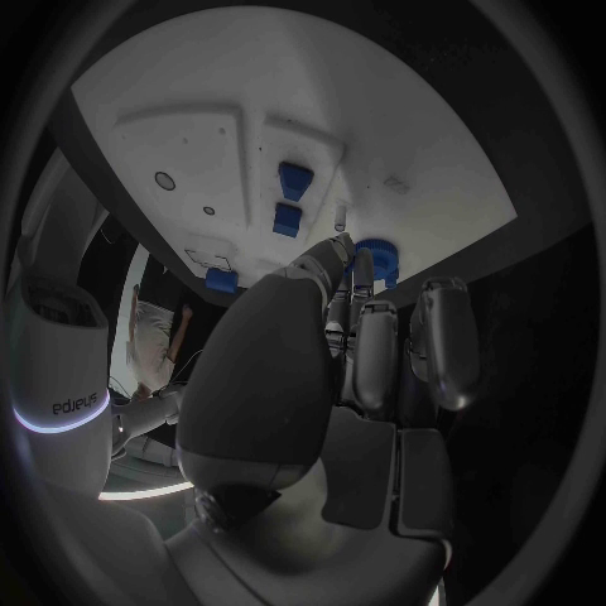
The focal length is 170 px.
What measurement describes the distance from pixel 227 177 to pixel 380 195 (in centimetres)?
12.2

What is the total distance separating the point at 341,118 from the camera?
0.08m

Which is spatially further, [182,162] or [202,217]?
[202,217]

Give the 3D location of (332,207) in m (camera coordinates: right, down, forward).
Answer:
(0.023, -0.068, 0.144)

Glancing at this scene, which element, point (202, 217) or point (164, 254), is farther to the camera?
point (164, 254)

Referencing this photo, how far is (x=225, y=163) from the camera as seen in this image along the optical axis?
0.335 ft

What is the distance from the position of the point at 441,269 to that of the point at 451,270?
16 millimetres

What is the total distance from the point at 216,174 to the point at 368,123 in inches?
4.46

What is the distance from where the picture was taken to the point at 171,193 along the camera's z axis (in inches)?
4.98

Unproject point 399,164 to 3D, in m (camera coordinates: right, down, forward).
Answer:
(0.063, -0.076, 0.092)

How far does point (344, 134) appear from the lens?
8.5 centimetres

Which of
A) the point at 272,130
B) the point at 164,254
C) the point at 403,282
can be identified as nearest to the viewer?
the point at 272,130

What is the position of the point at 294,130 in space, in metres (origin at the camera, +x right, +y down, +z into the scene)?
(-0.007, -0.082, 0.083)

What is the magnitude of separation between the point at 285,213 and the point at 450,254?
7.18 inches

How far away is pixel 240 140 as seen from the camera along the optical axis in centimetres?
9.0

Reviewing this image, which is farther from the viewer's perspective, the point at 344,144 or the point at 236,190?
the point at 236,190

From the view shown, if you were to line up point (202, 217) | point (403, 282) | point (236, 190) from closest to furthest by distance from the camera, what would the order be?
point (236, 190)
point (202, 217)
point (403, 282)

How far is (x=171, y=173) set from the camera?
10.5cm

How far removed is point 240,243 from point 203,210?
0.234 ft

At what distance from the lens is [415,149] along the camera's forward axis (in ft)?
0.26

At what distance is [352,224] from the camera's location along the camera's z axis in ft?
0.51

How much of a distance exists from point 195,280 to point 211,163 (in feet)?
1.39

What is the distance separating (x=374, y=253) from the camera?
17.2 cm
